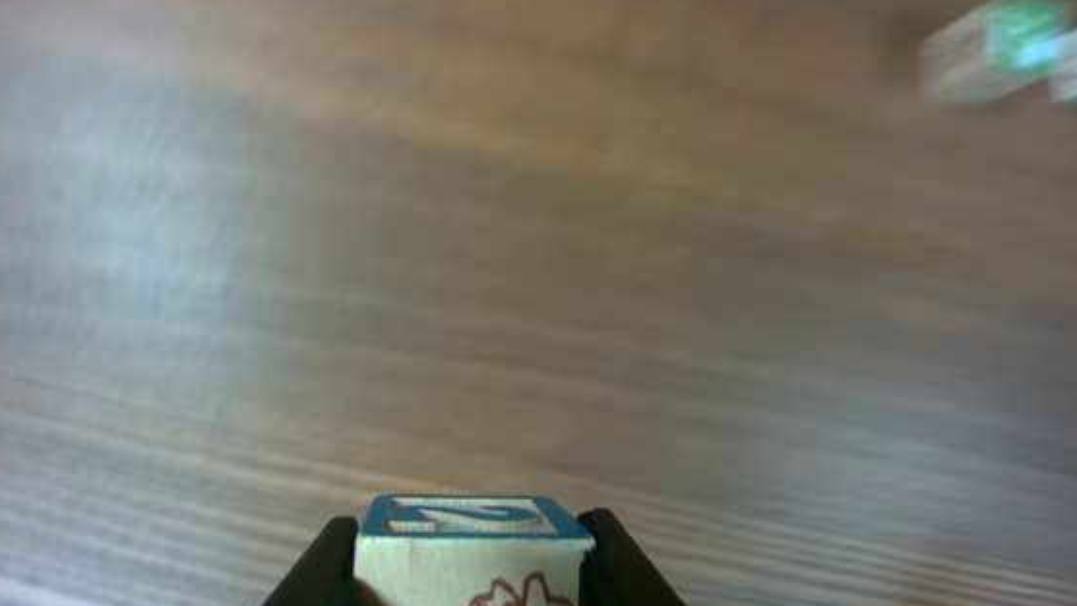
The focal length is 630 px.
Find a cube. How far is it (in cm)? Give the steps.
Location: (467, 560)
Endpoints: (359, 584), (578, 584)
Apparent size = 578 − 359 = 219 px
True size ≈ 2.7 cm
Distance from the camera = focal length × true size ÷ apparent size = 630 × 2.7 ÷ 219 = 7.8 cm
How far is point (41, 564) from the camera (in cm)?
23.2
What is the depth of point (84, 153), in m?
0.241
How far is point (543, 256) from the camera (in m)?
0.260
